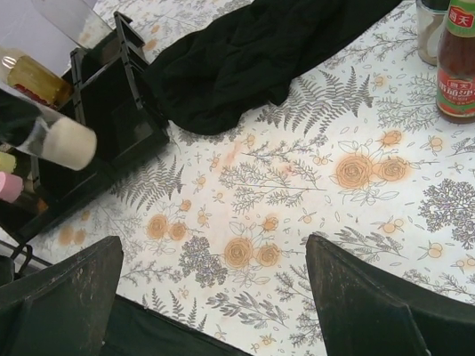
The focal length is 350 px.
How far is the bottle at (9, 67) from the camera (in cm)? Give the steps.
Real span ≈ 6.3 cm
Edges: (1, 80), (20, 51)
Span in pixels = √((20 - 1)² + (80 - 51)²) = 35 px
Depth = focal length × real span / span in pixels = 350 × 6.3 / 35 = 63.0 cm
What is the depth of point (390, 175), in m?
0.384
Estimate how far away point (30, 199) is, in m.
0.640
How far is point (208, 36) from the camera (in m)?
0.520
